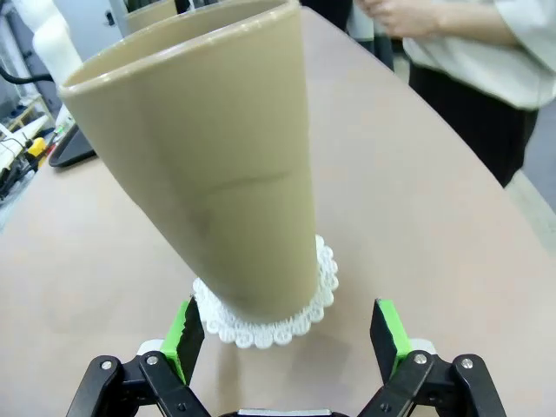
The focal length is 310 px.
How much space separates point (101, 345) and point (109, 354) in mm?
12

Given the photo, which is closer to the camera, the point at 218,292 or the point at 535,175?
the point at 218,292

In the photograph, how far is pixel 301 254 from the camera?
0.452 ft

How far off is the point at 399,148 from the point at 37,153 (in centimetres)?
99.0

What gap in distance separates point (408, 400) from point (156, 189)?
0.307ft

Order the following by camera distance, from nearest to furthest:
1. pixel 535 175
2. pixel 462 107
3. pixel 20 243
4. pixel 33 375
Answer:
1. pixel 33 375
2. pixel 20 243
3. pixel 462 107
4. pixel 535 175

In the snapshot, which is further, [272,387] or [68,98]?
[272,387]

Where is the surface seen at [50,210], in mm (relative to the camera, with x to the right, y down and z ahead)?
(-290, -6, 323)

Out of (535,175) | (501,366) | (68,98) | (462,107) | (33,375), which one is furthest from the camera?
(535,175)

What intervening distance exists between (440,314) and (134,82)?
18.0cm

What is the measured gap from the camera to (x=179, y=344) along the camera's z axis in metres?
0.101

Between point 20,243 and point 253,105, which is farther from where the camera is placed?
point 20,243

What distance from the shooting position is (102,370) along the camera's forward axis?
0.078 m

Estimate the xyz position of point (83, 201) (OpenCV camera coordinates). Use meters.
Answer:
(-0.227, -0.016, 0.315)

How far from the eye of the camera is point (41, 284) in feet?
0.783

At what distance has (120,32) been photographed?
305.5 centimetres

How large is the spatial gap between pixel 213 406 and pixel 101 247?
183 millimetres

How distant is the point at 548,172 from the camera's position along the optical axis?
1.138 metres

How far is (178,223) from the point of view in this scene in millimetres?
102

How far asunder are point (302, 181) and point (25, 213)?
0.433 meters

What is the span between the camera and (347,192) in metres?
0.239

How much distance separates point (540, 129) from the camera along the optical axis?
1.124 metres

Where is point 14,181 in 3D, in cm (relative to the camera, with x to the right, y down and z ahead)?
(-83.3, -10.8, 72.6)
